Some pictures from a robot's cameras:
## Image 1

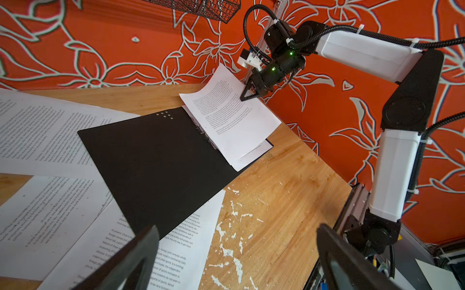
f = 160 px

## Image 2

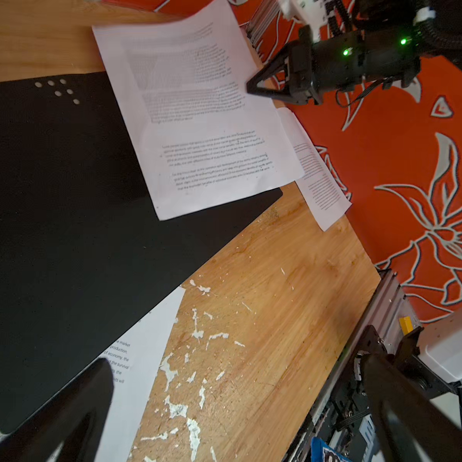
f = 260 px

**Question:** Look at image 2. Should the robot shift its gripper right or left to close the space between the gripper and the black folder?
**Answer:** left

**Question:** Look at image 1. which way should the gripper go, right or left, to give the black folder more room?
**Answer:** right

